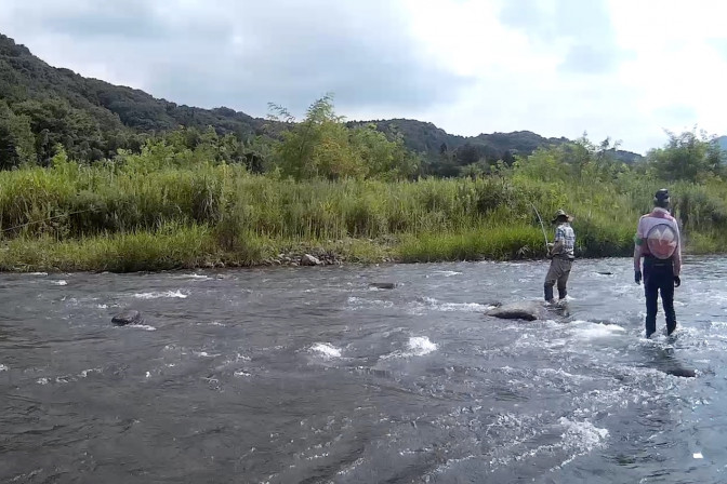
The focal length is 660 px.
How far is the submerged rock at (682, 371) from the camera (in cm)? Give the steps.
Opposite edges: (666, 370), (696, 375)
True size: about 34.3 cm
Size in pixels = sqrt((696 - 666)^2 + (375 - 370)^2) = 30 px
Depth = focal length * true size / size in pixels = 660 * 34.3 / 30 = 754.6 cm
